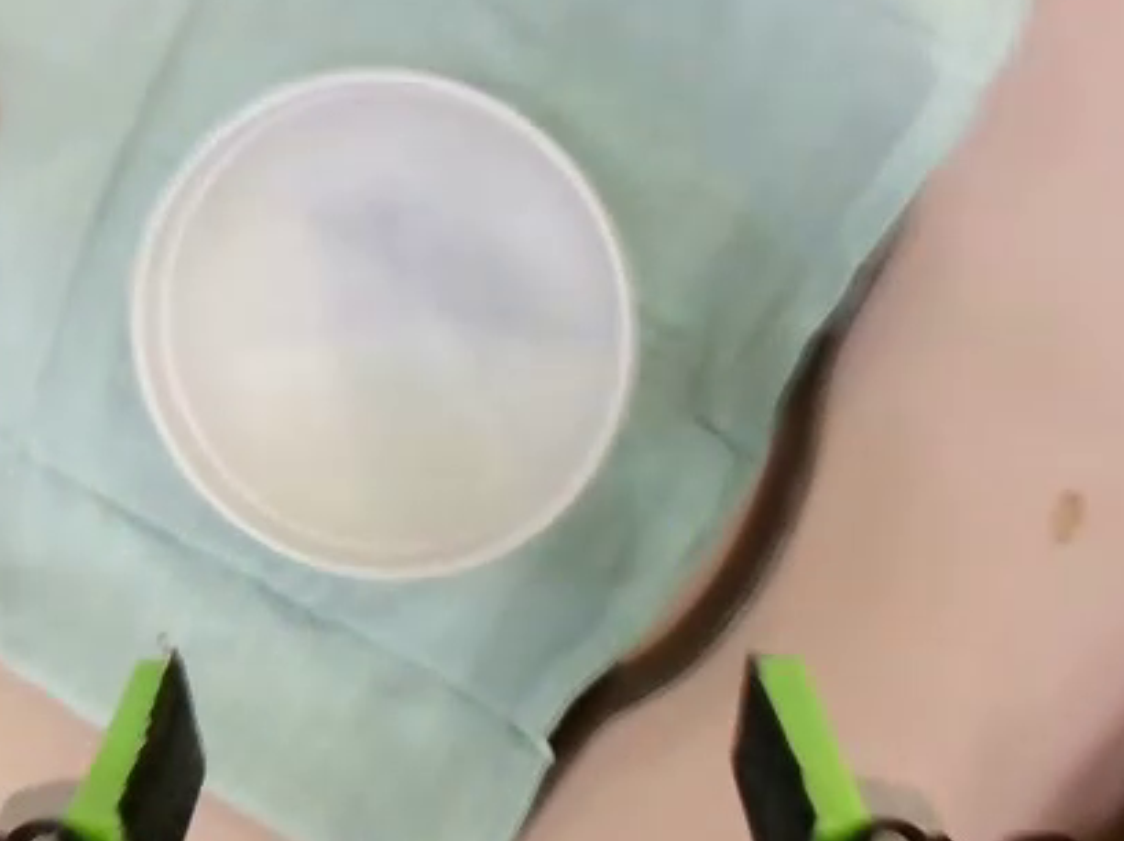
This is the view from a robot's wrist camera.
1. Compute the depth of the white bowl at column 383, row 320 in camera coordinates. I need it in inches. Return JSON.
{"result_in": 10.1}
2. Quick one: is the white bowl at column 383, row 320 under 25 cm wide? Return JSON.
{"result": true}
